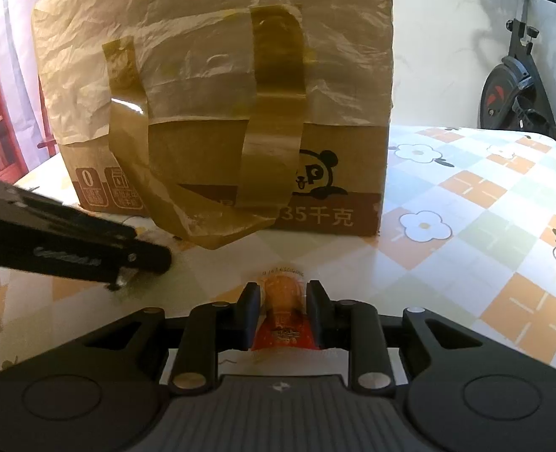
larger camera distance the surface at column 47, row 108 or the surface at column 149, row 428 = The surface at column 47, row 108.
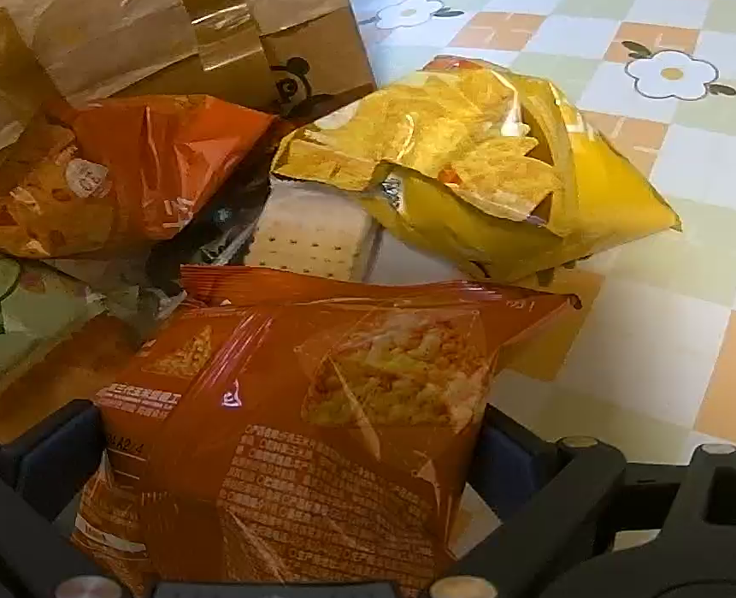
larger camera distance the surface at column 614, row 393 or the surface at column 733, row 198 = The surface at column 733, row 198.
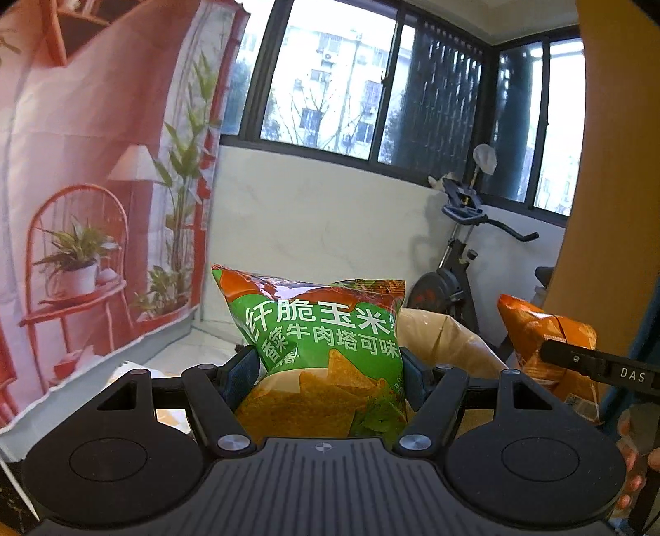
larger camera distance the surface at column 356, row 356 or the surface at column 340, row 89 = The surface at column 340, row 89.
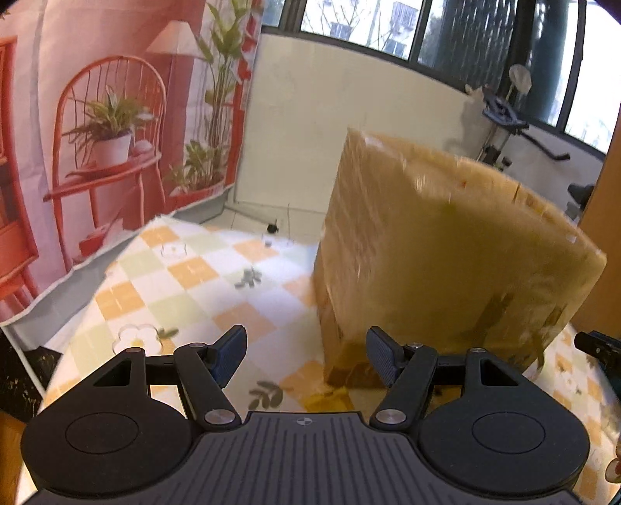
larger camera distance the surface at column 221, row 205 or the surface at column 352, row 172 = The surface at column 221, row 205.
